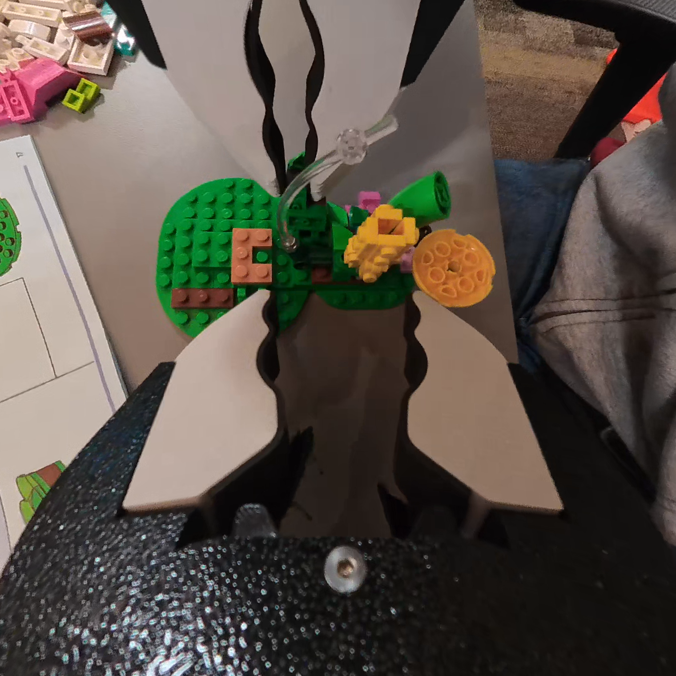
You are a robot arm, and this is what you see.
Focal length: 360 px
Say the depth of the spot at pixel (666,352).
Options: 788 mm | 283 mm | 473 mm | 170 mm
170 mm
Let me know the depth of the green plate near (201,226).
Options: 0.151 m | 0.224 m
0.151 m
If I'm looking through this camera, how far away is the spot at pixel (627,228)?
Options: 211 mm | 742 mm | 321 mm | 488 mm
211 mm
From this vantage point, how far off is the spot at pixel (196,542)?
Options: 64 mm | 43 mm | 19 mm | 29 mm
64 mm
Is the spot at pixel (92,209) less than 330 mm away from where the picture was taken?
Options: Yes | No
Yes
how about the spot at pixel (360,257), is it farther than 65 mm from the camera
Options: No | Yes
Yes
